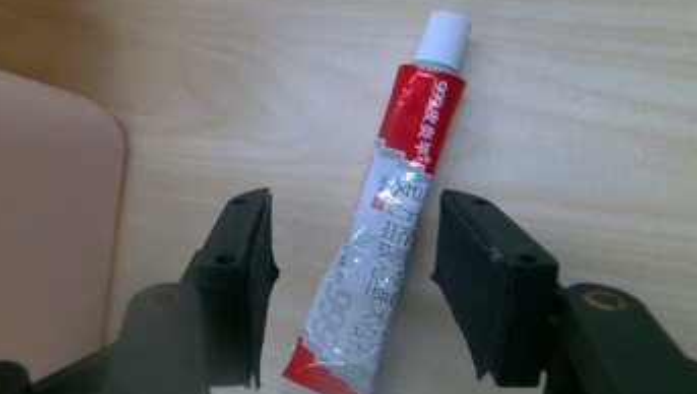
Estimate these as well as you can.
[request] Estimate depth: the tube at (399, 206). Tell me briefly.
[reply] From where the picture was taken, the tube at (399, 206) is about 13.3 cm away.
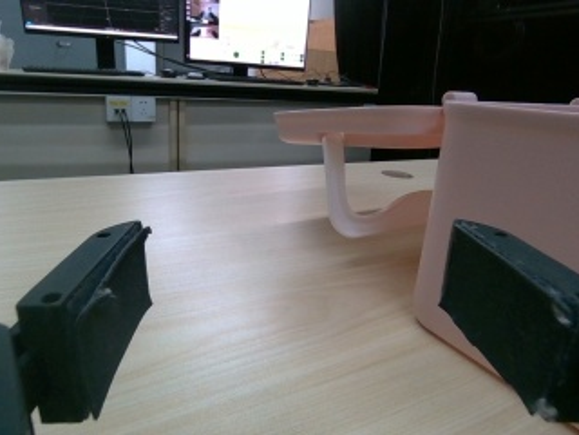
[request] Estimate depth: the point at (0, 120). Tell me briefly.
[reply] From where the picture was taken, the point at (0, 120) is about 100.6 cm away.
